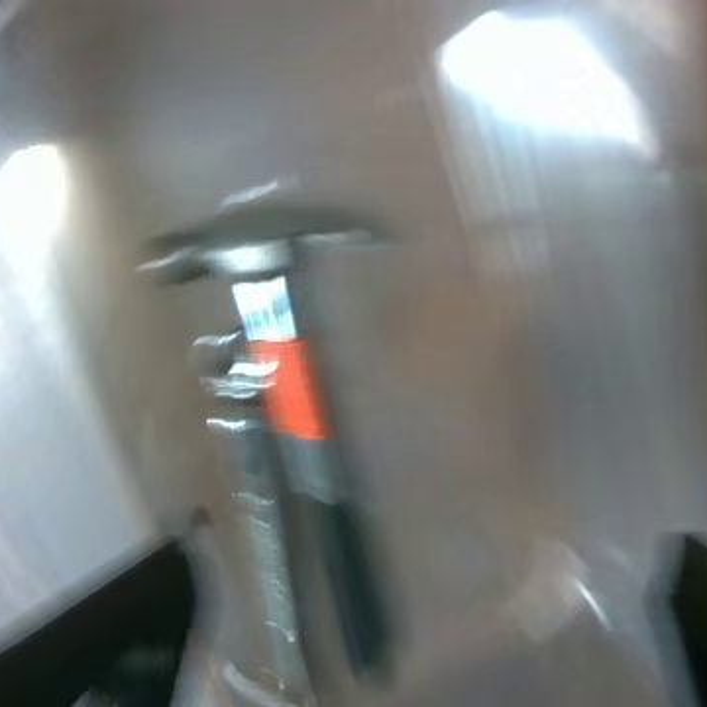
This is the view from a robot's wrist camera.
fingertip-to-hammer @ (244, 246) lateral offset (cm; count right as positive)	-6.6
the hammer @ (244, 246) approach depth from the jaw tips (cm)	14.9
